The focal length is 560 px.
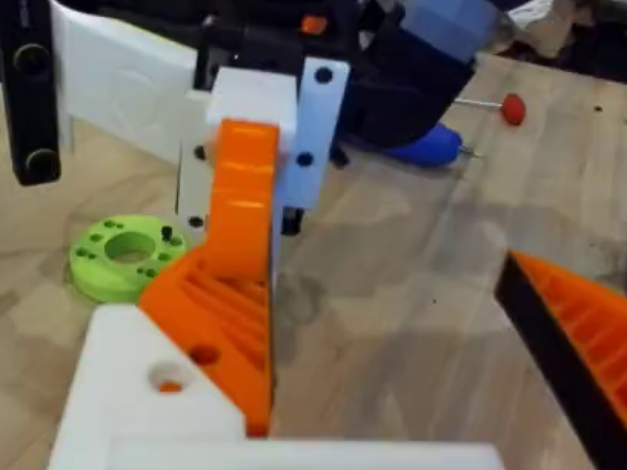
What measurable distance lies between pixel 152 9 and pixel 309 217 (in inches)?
15.80

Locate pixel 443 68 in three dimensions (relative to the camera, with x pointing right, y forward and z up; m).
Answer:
(0.072, 0.328, 0.093)

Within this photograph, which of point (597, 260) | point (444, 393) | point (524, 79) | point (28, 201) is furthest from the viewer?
point (524, 79)

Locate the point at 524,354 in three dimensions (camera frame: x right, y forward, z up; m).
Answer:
(0.143, 0.404, -0.082)

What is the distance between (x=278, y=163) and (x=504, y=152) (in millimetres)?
503

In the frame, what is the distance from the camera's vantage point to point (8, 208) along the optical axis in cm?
45.6

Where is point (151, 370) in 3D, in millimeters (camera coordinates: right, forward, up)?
(-40, 133, -33)

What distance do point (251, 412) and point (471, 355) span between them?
0.959 feet

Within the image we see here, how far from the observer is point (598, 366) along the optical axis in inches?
7.21

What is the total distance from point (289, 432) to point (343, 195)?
26.8 centimetres

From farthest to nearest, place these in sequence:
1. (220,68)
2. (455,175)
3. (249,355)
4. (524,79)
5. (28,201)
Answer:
(524,79), (455,175), (28,201), (220,68), (249,355)

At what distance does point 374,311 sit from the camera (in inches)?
16.43

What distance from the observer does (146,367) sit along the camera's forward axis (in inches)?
5.22

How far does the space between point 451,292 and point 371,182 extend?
16.1 cm

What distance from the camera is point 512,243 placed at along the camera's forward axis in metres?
0.513

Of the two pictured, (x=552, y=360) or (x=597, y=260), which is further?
(x=597, y=260)

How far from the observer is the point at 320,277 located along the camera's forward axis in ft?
1.446

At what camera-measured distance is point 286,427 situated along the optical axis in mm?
327

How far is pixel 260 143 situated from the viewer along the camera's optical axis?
0.183m

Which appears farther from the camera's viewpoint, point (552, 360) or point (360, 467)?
point (552, 360)

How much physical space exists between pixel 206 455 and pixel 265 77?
161mm

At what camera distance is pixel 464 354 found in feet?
1.301

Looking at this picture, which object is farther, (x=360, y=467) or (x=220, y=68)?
(x=220, y=68)
